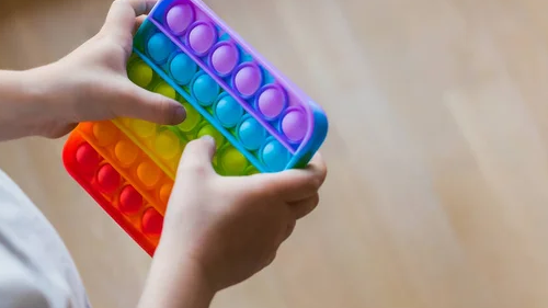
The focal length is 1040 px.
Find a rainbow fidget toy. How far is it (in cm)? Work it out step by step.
Position in the image: (212, 110)
Opposite edges: (82, 186), (271, 66)
Apparent size = √((271 − 82)² + (186 − 66)²) = 224 px
Physical size ≈ 11.5 cm
Distance = focal length × physical size / apparent size = 1040 × 11.5 / 224 = 53.4 cm
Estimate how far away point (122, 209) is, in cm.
55.6
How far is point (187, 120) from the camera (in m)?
0.537
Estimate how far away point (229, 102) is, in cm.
52.4
